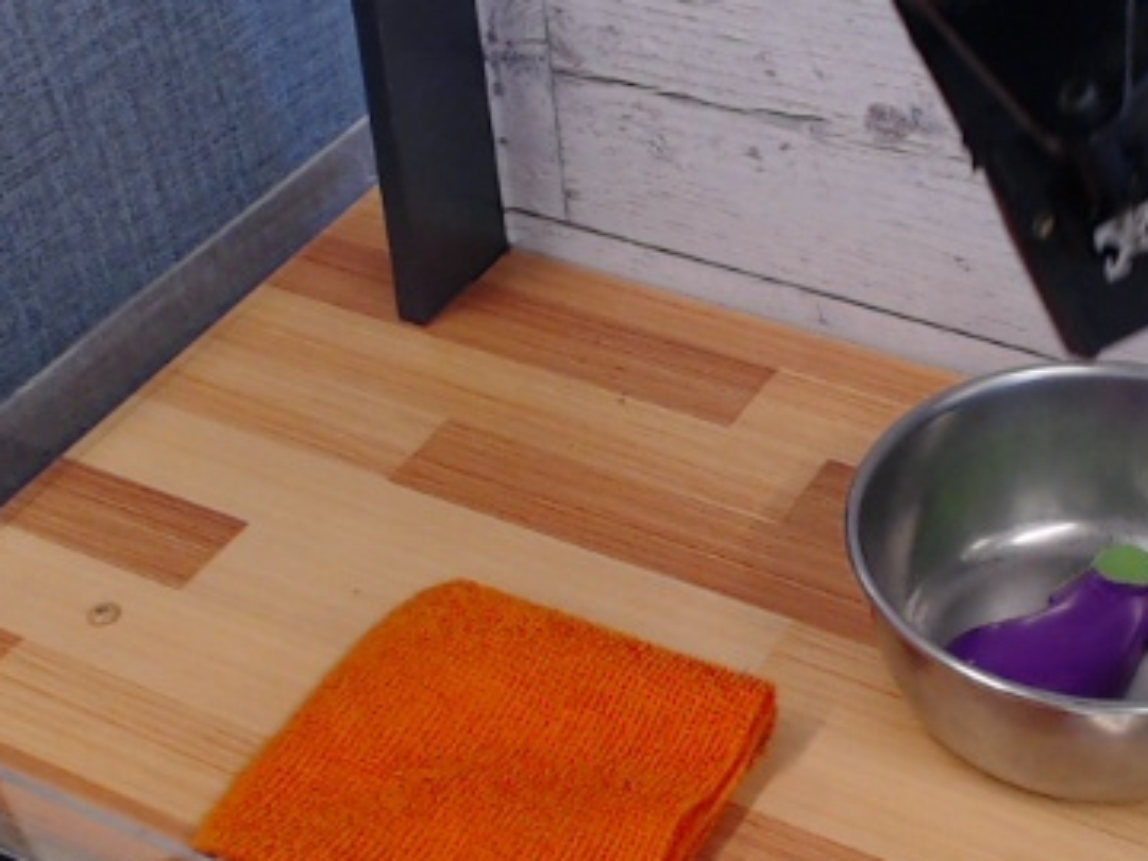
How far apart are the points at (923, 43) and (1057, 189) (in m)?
0.07
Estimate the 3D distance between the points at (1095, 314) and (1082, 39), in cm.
5.7
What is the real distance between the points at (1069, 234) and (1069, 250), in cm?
0.3
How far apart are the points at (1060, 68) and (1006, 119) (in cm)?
8.9
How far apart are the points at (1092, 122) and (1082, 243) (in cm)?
3.2
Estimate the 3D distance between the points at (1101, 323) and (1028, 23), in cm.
5.9
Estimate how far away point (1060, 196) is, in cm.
28.9
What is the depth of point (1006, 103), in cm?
36.1
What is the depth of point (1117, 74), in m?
0.27
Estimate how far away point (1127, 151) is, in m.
0.28
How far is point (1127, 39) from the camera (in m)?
0.28
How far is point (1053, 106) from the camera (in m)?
0.27
